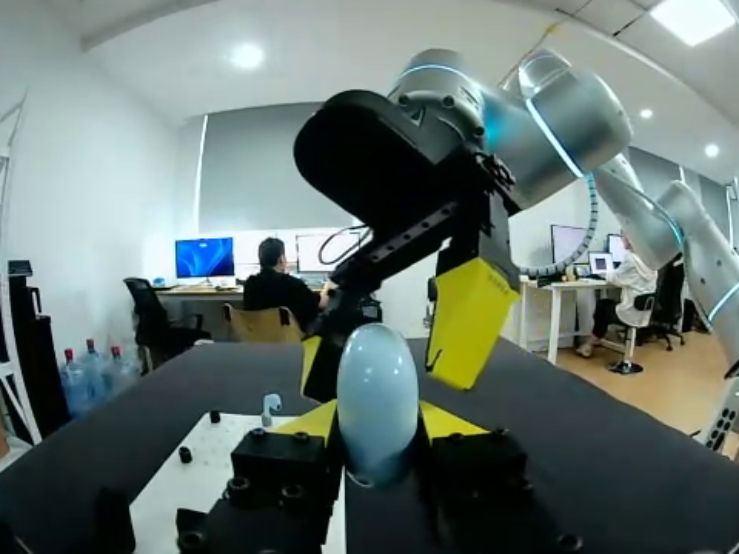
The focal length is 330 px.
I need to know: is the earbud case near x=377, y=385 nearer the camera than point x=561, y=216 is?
Yes

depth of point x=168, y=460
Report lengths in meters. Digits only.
0.211

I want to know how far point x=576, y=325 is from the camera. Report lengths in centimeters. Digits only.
275.8

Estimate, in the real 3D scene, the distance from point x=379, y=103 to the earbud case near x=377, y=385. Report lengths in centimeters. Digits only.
14.6

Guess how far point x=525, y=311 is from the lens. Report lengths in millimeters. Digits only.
2603

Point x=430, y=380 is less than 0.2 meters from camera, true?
No

